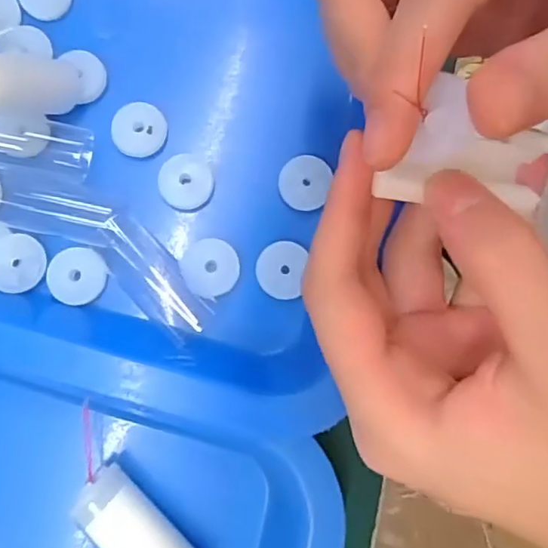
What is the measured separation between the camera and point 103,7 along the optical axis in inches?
8.76

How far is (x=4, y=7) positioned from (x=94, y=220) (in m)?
0.097

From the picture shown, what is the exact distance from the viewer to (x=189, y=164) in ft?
0.703

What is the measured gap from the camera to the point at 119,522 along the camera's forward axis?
197mm

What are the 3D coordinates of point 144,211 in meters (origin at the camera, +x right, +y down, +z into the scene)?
(-0.051, -0.025, 0.217)

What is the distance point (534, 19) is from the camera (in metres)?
0.148

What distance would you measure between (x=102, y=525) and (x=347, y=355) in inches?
4.03

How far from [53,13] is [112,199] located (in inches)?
3.30

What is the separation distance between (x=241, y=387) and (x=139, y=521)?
5.5 cm

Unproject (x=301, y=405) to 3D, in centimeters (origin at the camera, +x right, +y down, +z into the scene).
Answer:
(0.7, 3.9, 19.4)

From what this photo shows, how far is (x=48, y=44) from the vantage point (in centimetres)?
21.5

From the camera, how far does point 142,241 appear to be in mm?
214

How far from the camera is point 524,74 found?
0.394ft

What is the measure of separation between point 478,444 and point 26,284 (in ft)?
0.500

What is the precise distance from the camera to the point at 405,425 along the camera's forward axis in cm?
14.6

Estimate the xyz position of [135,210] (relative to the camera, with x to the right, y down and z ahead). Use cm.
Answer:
(-5.4, -2.5, 21.6)

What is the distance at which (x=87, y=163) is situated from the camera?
0.215 metres
